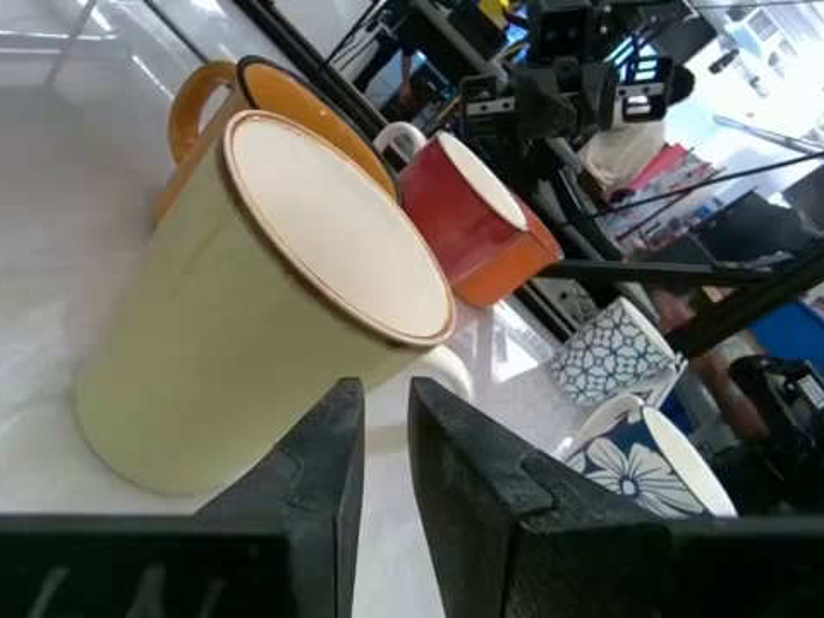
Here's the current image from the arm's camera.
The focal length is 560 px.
Q1. Suppose the orange mug at x=268, y=88 gets nudged to the right in the picture; would it end up more centred?
a: yes
b: no
A1. a: yes

Q2. If the cream mug at x=287, y=297 is struck on the side facing away from the red-sided mug at x=462, y=208, which way does it get knocked from the camera's view, right or left?
a: right
b: left
A2. a: right

Q3. To shrink the gap between the orange mug at x=268, y=88 and the red-sided mug at x=462, y=208, which way in the picture should the orange mug at x=268, y=88 be slid, right or left?
a: left
b: right
A3. b: right

Q4. If the robot kept only the right half of the image, would the cream mug at x=287, y=297 still be visible?
a: no
b: yes
A4. a: no

Q5. Starting a slow upward pan at the bottom of the picture, which would a viewer see before the other: the red-sided mug at x=462, y=208 or the orange mug at x=268, y=88?
a: the orange mug
b: the red-sided mug
A5. b: the red-sided mug

Q6. If the camera may only move in a straight line, which of the red-sided mug at x=462, y=208 or the cream mug at x=287, y=297 is the longer trip to bump?
a: the cream mug
b: the red-sided mug
A6. b: the red-sided mug

